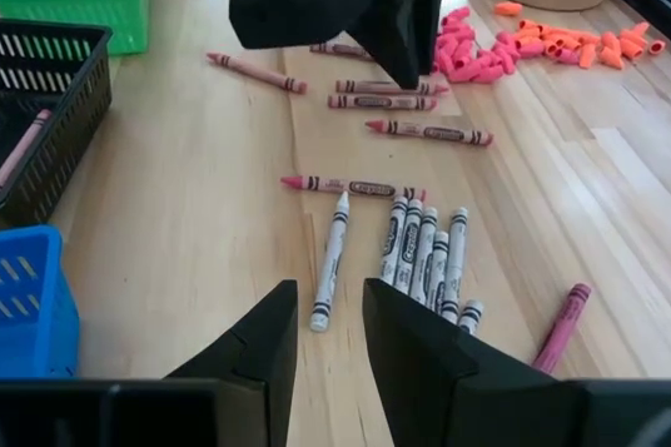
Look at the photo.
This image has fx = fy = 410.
### Moving sideways at a steady speed, the magenta crayon at pixel (x=551, y=353) would exit the picture quickest by heading which way, right or left?
right

### To extend this photo's scene beyond the gripper, continuing away from the magenta crayon at pixel (x=551, y=353), should I add canvas on the left or right edge?
left

